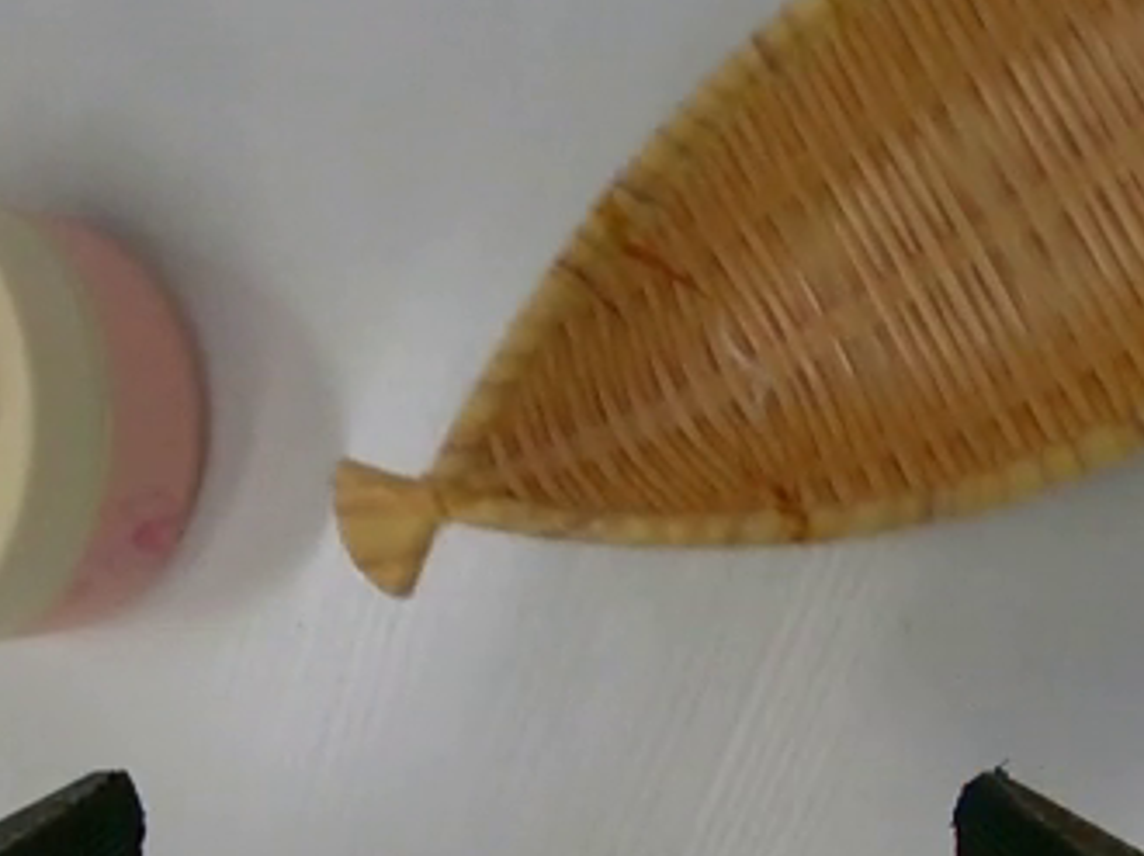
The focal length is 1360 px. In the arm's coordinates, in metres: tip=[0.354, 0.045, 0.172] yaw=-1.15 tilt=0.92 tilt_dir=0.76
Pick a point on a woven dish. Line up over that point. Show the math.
Woven dish: at (1114, 129)
Spot straight below the gripper: (839, 686)
Offset right in the picture ~ 0.055 m
Offset up in the picture ~ 0.106 m
Picture right, in the arm's axes = (cos(yaw), sin(yaw)) = (cos(-1.15), sin(-1.15)) = (0.408, -0.913)
Picture up, in the arm's axes = (-sin(yaw), cos(yaw)) = (0.913, 0.408)
Move = offset right * picture right + offset up * picture up = 0.055 * (0.408, -0.913) + 0.106 * (0.913, 0.408) = (0.119, -0.007) m
Target = tip + move = (0.354, 0.045) + (0.119, -0.007) = (0.473, 0.038) m
Distance to move = sqrt(0.119**2 + (-0.007)**2) = 0.119 m
Lined up to begin with (within 0.02 m)? 0.119 >= 0.02, so no
